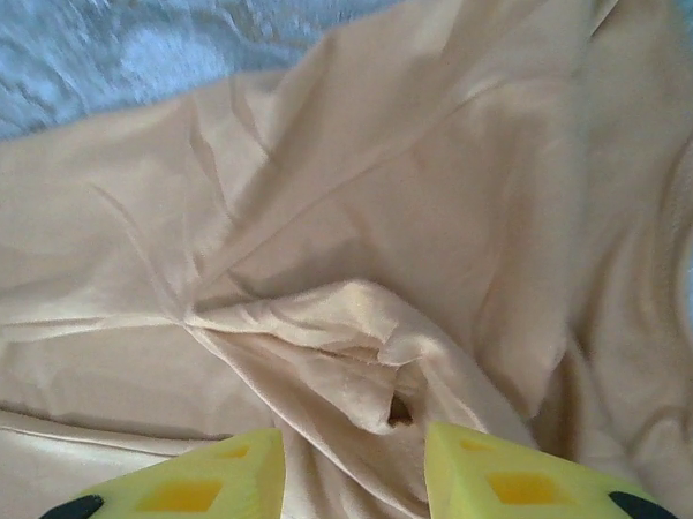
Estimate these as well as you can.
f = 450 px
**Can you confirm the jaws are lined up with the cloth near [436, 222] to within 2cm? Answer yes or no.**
no

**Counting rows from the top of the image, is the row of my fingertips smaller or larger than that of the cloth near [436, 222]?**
larger

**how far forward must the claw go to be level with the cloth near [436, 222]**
9.8cm

